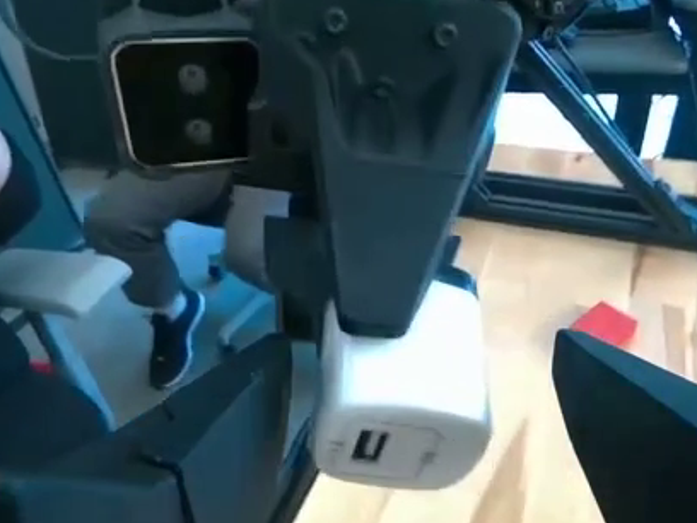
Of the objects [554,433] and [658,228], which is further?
[658,228]

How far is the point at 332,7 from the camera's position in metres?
0.117

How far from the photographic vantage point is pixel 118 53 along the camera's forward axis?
0.145 metres

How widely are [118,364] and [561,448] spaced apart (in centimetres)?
149.1

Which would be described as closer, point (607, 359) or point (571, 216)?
point (607, 359)

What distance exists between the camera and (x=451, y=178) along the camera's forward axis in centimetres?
11.4

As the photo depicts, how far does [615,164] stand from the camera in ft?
1.613

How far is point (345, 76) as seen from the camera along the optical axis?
0.401ft

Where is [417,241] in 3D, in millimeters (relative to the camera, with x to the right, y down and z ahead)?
(14, -4, 108)

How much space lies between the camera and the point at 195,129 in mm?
160

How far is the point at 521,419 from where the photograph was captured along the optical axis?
15.26 inches

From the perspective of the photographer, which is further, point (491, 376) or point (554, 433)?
point (491, 376)

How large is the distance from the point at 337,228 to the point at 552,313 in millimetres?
403

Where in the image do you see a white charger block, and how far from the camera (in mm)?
[397,385], 100 mm

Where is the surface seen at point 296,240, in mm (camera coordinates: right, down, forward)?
(-15, -6, 162)

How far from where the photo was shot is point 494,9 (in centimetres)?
11.5

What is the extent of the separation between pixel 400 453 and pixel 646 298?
1.437 feet

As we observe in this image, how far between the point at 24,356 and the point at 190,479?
599mm
